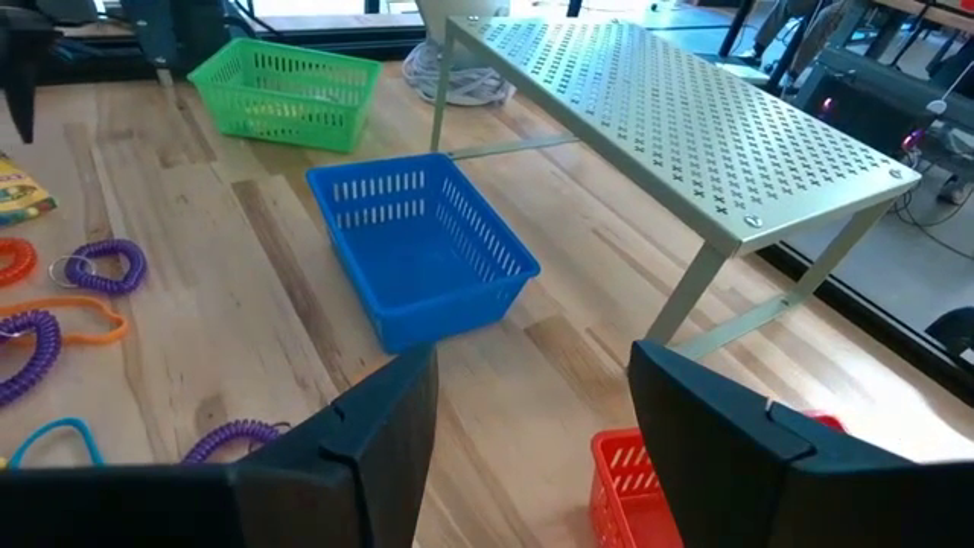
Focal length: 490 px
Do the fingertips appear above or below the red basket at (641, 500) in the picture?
above

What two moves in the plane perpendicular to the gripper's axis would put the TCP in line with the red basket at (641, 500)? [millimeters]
70 millimeters to the right, 160 millimeters down

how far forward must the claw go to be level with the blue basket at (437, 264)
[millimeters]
270 millimeters

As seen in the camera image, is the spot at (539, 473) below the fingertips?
yes

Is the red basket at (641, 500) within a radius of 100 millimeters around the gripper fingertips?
no

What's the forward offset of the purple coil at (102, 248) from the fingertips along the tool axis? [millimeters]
225 millimeters

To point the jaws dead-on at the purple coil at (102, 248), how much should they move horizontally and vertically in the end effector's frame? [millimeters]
284 millimeters to the left, 47 millimeters down

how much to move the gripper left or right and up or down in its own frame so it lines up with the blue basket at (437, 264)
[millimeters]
58 millimeters to the left, 74 millimeters down

